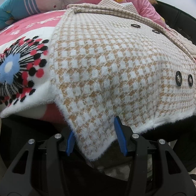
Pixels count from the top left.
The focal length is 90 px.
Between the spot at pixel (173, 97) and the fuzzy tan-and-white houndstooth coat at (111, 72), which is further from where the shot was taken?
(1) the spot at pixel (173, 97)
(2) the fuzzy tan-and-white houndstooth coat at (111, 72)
1
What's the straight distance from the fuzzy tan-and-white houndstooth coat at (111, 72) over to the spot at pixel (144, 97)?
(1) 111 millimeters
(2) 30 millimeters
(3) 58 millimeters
3
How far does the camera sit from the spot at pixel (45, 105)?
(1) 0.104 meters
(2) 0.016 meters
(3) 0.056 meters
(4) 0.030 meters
1
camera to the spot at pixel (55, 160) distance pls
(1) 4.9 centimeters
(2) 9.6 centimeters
1
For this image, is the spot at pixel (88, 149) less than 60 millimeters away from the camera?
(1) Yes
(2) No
2
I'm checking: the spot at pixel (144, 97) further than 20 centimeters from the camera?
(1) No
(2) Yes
1
